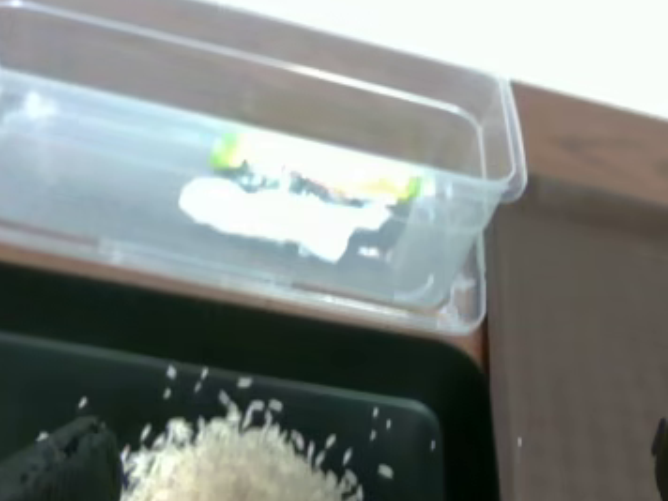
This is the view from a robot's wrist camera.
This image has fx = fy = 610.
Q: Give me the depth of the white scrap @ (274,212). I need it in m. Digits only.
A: 0.308
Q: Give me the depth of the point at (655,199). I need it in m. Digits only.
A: 0.480
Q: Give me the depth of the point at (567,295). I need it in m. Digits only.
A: 0.373
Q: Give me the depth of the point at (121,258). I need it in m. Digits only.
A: 0.336
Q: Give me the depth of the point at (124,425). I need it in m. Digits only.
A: 0.269
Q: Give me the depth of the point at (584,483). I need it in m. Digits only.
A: 0.283
